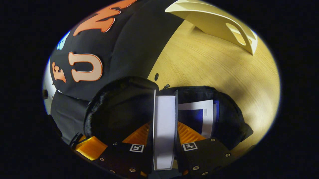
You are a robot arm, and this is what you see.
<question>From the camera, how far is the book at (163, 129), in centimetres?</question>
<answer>10.9 cm.</answer>
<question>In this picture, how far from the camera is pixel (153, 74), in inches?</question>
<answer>21.3 in.</answer>
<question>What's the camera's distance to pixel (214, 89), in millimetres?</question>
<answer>About 168 mm.</answer>
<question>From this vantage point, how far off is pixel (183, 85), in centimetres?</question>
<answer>27.8 cm from the camera.</answer>
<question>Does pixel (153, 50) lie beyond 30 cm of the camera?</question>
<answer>Yep.</answer>
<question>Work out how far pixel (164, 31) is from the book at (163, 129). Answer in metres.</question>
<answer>Just about 0.518 m.</answer>
